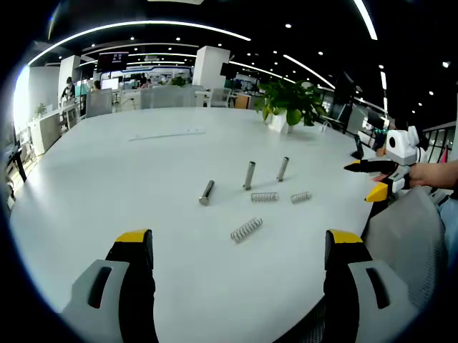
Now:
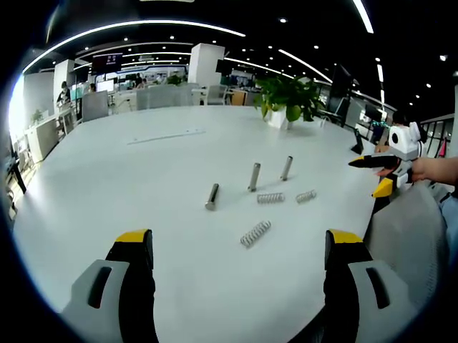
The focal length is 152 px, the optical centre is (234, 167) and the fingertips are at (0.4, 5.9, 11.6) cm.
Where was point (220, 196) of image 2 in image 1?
[214, 193]
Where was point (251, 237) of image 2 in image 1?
[242, 233]
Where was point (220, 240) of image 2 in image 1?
[211, 235]
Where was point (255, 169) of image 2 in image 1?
[250, 168]
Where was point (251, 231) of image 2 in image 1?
[242, 227]
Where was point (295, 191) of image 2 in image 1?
[289, 191]
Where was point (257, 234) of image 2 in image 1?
[248, 230]
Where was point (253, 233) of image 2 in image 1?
[244, 229]
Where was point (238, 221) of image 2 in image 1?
[231, 218]
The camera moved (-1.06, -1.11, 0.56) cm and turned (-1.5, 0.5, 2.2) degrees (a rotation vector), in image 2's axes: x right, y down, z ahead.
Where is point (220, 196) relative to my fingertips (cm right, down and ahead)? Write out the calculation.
Match in image 1: (214, 193)
Lens distortion: small
Corrected for the turn = (214, 193) rotated by (1.5, -0.5, -2.2) degrees = (214, 190)
Disparity in x = 214 - 220 = -6 px, too small to triangulate
Estimated depth ≈ 26.5 cm
Right of the camera ≈ -2.6 cm
Down from the camera ≈ 5.2 cm
From the fingertips = (right, down, depth) - fingertips = (-2.6, 5.2, 26.5) - (0.4, 5.9, 11.6) = (-3.0, -0.7, 14.9) cm
Between the fingers? no
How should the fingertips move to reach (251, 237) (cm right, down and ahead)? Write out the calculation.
Match in image 1: (242, 233)
Lens distortion: small
Corrected for the turn = (242, 233) rotated by (1.5, -0.5, -2.2) degrees = (243, 228)
Disparity in y = 228 - 237 = -9 px, too small to triangulate
Estimated depth ≈ 19.1 cm
Right of the camera ≈ 2.3 cm
Down from the camera ≈ 9.7 cm
From the fingertips = (right, down, depth) - fingertips = (2.3, 9.7, 19.1) - (0.4, 5.9, 11.6) = (1.9, 3.8, 7.5) cm
Between the fingers? no
